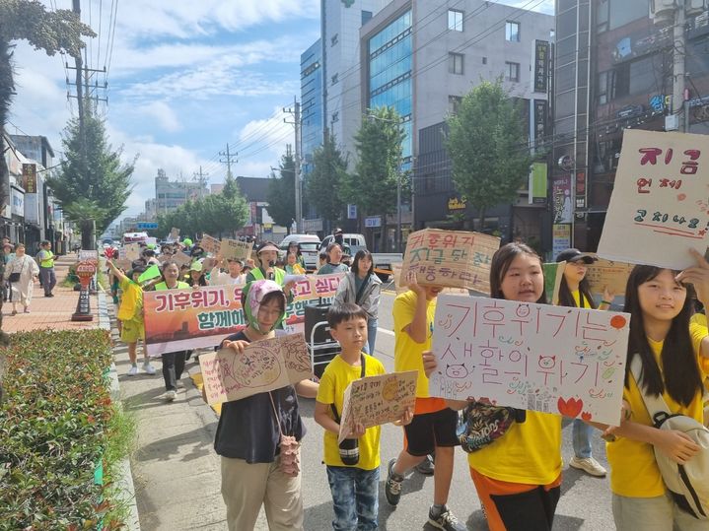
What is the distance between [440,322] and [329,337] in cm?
464

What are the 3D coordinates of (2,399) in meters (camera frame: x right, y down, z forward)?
(-2.25, 0.86, 3.27)

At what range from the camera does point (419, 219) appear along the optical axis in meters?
37.8

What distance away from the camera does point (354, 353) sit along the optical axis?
117 inches

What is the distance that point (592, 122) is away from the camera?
25.8 metres

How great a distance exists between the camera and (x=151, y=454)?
483cm

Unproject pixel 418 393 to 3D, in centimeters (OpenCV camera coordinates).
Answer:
(43, 85, 340)

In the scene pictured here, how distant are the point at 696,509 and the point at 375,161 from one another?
34184mm

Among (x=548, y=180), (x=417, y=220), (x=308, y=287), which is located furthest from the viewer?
(x=417, y=220)

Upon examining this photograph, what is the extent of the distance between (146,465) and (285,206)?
152 ft

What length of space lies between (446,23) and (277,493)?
4445 centimetres

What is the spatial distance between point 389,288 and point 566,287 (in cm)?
1527

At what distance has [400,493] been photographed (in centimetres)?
383

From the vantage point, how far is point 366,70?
4888cm

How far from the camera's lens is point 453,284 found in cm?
333

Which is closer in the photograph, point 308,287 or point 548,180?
point 308,287

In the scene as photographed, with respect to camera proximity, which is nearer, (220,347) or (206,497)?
(220,347)

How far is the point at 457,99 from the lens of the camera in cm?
4162

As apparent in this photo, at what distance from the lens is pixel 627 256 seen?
220 cm

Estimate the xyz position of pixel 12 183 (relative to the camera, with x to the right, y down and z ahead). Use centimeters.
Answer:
(-2030, -486, 3038)

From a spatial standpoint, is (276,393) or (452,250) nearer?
(276,393)

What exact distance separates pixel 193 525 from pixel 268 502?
120 cm

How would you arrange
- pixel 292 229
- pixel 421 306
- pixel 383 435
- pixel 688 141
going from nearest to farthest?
pixel 688 141 → pixel 421 306 → pixel 383 435 → pixel 292 229
